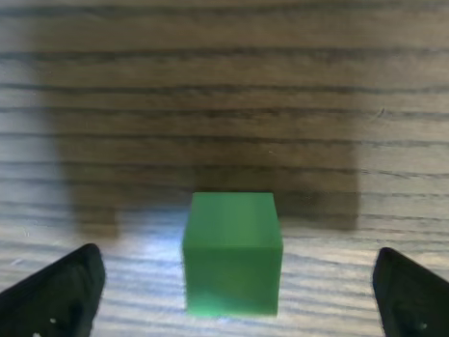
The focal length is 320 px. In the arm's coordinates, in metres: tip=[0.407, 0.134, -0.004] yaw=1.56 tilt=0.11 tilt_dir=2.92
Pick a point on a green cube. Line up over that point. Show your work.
Green cube: at (230, 252)
Spot straight below the gripper: (237, 263)
Gap right in the picture ≈ -0.002 m
Gap up in the picture ≈ 0.015 m
Picture right, in the arm's axes = (cos(yaw), sin(yaw)) = (cos(1.56), sin(1.56)) = (0.011, 1.000)
Picture up, in the arm's axes = (-sin(yaw), cos(yaw)) = (-1.000, 0.011)
Move = gap right × picture right + gap up × picture up = -0.002 × (0.011, 1.000) + 0.015 × (-1.000, 0.011) = (-0.015, -0.002) m
Target = tip + move = (0.407, 0.134) + (-0.015, -0.002) = (0.392, 0.132) m
Length of the move = √((-0.015)² + (-0.002)²) = 0.015 m
Lined up before the move (within 0.02 m)? 0.015 < 0.02, so yes
